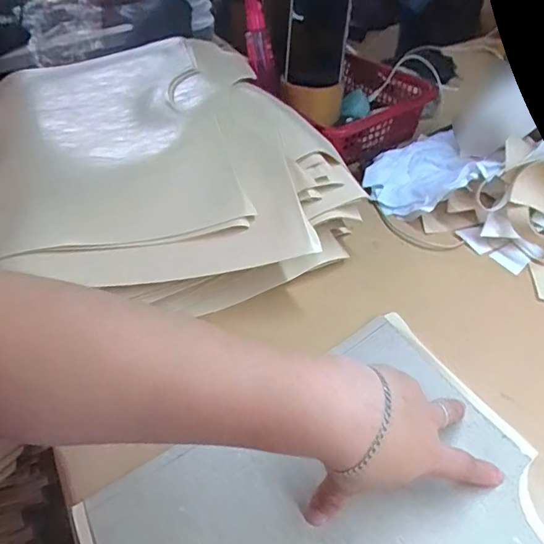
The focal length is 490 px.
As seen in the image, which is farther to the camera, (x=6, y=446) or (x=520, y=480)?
(x=6, y=446)

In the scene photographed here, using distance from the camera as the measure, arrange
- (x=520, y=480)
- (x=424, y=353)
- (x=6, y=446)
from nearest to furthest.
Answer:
1. (x=520, y=480)
2. (x=424, y=353)
3. (x=6, y=446)

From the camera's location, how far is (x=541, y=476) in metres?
0.34

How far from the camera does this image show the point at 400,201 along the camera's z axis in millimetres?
574

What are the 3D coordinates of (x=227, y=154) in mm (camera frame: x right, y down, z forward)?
(-47, -124, 519)

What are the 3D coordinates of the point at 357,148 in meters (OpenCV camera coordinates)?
(0.110, -0.158, 0.631)

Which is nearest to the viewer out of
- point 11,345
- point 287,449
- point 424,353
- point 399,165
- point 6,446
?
point 11,345

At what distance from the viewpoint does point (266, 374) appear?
0.24 meters

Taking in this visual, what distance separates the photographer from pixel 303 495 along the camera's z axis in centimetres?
34.7

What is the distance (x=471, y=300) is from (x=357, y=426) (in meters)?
0.28

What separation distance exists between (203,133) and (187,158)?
1.28 inches

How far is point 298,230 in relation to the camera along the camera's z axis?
1.433ft

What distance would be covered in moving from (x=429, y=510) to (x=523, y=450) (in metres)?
0.09

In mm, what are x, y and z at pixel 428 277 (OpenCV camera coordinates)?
(158, 5, 498)

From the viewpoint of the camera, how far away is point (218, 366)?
23.4 cm

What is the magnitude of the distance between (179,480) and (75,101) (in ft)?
1.63

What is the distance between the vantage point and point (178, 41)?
2.424 feet

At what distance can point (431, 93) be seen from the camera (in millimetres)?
648

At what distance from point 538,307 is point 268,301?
251mm

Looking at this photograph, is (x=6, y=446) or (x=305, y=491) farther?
(x=6, y=446)

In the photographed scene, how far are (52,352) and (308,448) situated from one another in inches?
5.13

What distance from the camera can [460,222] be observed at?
1.759ft
